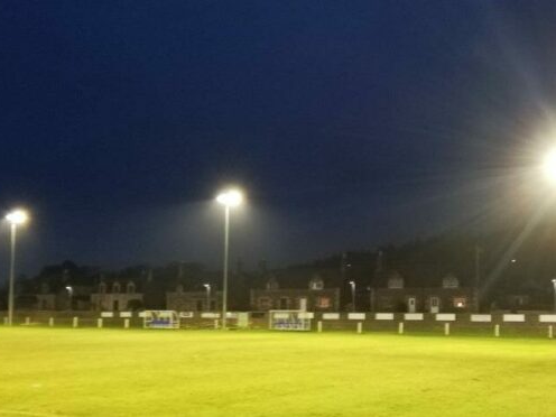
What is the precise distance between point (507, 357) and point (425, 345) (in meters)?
9.39

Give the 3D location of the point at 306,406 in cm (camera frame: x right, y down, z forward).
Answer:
(53, 366, 1602)

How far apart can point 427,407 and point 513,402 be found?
203cm

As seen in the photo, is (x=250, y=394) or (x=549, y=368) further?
(x=549, y=368)

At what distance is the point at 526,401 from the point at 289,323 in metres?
49.3

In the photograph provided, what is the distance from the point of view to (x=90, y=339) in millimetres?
46467

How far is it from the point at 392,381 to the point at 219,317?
5241 centimetres

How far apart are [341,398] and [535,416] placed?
3.96 m

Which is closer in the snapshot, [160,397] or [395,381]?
[160,397]

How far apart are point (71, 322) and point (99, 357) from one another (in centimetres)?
4774

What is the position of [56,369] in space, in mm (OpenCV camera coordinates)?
(-6182, 4493, 24336)

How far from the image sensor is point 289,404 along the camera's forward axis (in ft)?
53.7

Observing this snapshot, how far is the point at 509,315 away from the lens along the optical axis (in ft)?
207

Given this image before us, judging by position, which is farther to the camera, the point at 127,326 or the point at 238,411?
the point at 127,326

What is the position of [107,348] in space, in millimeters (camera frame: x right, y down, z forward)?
(-7198, 5879, 36657)

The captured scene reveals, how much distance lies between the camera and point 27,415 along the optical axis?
14582mm

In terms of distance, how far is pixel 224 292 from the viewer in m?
62.5

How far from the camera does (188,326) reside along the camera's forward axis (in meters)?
72.7

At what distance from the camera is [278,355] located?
104 feet

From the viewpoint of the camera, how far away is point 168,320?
234ft

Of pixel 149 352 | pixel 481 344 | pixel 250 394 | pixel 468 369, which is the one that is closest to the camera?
pixel 250 394

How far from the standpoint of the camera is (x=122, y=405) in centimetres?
1613

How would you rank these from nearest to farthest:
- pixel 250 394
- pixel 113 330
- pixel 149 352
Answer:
pixel 250 394, pixel 149 352, pixel 113 330
